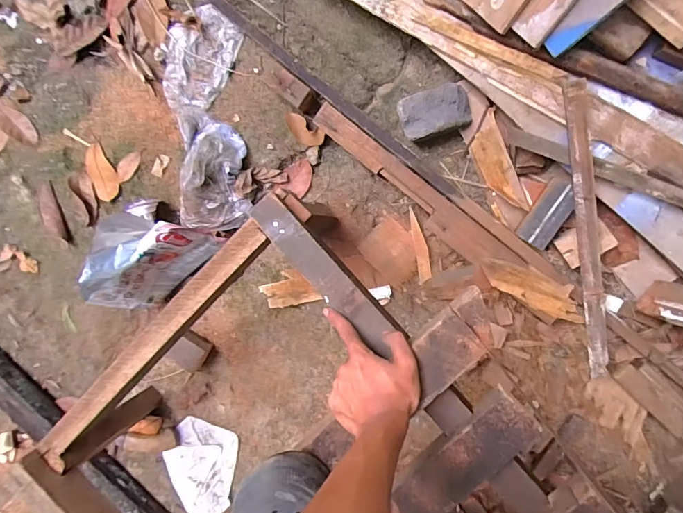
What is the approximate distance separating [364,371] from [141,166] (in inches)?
26.33

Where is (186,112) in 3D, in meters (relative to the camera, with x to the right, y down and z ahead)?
(-0.293, -0.274, 0.784)

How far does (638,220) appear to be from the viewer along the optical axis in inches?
25.57

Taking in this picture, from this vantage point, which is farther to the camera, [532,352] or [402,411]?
[532,352]

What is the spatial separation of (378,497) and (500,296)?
540 mm

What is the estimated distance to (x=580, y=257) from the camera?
0.681 m

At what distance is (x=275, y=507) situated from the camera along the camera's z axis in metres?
0.426

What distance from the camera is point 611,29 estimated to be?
0.588 meters

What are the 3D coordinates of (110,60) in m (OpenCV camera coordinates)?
(-0.461, -0.392, 0.833)

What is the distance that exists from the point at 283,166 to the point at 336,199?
0.404 ft

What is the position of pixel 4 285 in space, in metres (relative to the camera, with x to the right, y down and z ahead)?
(-0.720, 0.062, 0.906)

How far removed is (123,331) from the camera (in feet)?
2.915

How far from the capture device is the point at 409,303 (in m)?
0.791

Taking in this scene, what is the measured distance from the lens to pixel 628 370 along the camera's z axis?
727 mm

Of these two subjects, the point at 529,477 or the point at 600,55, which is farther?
the point at 600,55

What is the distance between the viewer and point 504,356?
0.775 m

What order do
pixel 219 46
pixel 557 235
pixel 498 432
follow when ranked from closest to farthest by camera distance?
pixel 498 432
pixel 557 235
pixel 219 46

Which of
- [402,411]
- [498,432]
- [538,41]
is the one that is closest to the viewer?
[402,411]

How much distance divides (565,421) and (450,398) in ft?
1.348

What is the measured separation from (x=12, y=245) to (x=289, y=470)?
2.715 ft

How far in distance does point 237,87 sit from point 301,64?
0.143 meters

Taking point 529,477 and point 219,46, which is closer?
point 529,477

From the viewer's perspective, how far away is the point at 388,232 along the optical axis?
782 millimetres
